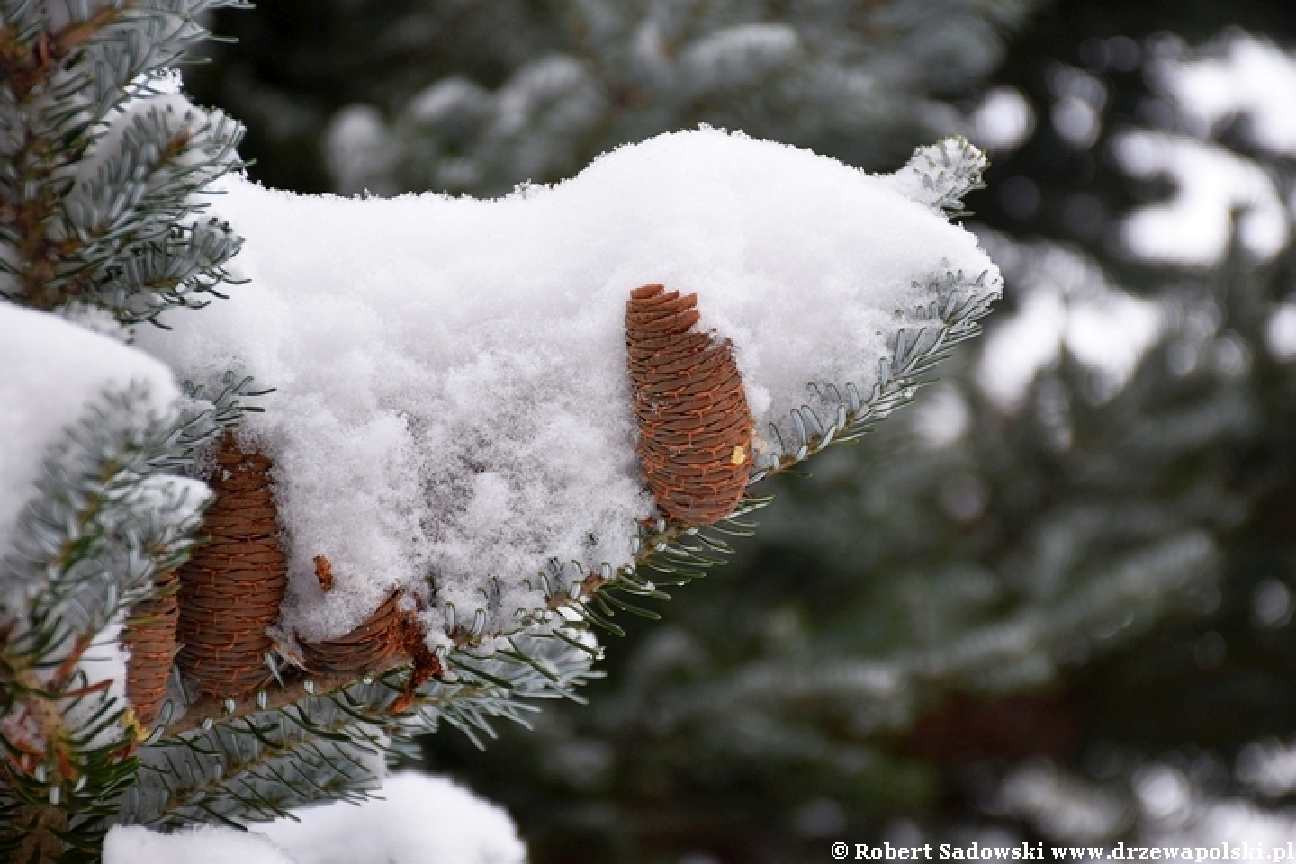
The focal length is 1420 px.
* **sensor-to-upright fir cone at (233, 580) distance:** 374 mm.
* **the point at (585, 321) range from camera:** 402 mm.
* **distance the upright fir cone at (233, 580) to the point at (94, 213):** 100 mm.
